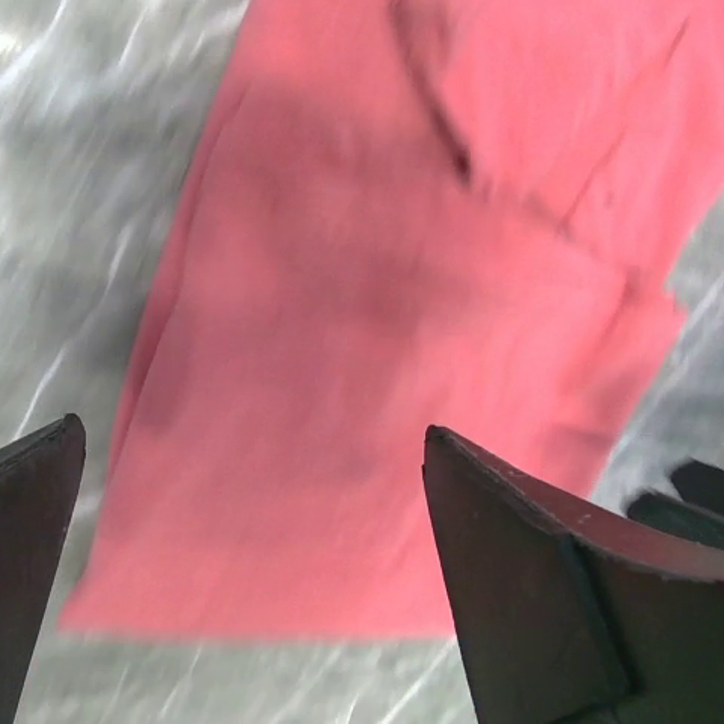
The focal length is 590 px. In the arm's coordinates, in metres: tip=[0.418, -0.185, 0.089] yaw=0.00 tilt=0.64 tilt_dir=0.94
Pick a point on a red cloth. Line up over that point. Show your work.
Red cloth: at (356, 293)
Where the gripper would land: (183, 350)
Error right in the picture: about 0.067 m
Error up in the picture: about 0.014 m
Picture right, in the arm's axes = (cos(yaw), sin(yaw)) = (cos(0.00), sin(0.00)) = (1.000, 0.000)
Picture up, in the arm's axes = (-sin(yaw), cos(yaw)) = (0.000, 1.000)
Move = error right * picture right + error up * picture up = 0.067 * (1.000, 0.000) + 0.014 * (0.000, 1.000) = (0.067, 0.014) m
Goal = tip + move = (0.418, -0.185) + (0.067, 0.014) = (0.485, -0.171) m
Length of the move = sqrt(0.067^2 + 0.014^2) = 0.068 m
Already lined up (within 0.02 m)? 0.068 >= 0.02, so no
